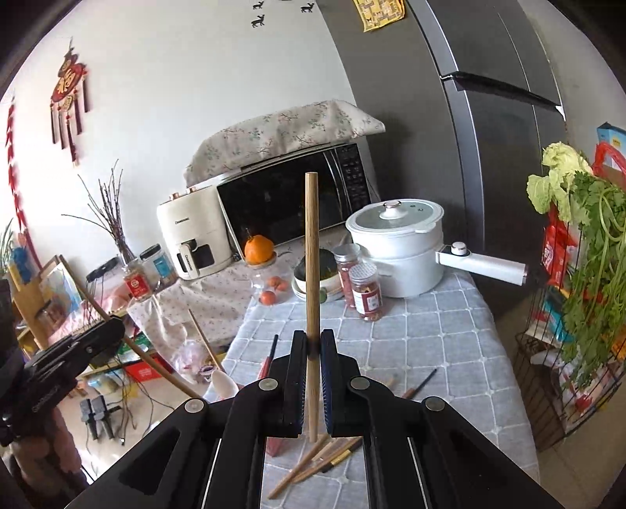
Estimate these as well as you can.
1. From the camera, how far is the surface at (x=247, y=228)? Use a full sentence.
Seen from the camera, the surface at (x=247, y=228) lies at a depth of 69.2 cm.
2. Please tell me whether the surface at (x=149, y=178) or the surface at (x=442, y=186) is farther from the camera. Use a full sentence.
Of the two, the surface at (x=149, y=178) and the surface at (x=442, y=186), the farther is the surface at (x=149, y=178).
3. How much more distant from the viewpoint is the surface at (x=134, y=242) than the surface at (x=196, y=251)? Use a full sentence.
The surface at (x=134, y=242) is farther from the camera than the surface at (x=196, y=251) by 14.8 cm.
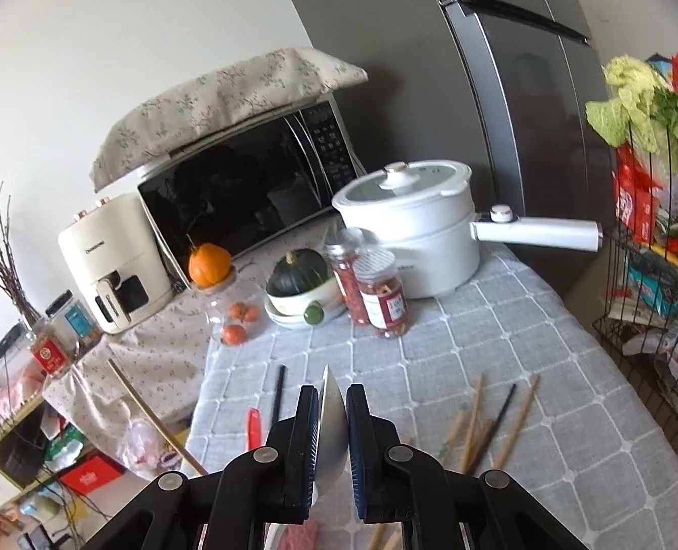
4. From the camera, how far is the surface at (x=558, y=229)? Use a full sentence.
Seen from the camera, the surface at (x=558, y=229) lies at a depth of 36.1 cm.
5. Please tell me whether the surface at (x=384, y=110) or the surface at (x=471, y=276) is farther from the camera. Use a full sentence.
Of the two, the surface at (x=384, y=110) and the surface at (x=471, y=276), the farther is the surface at (x=384, y=110).
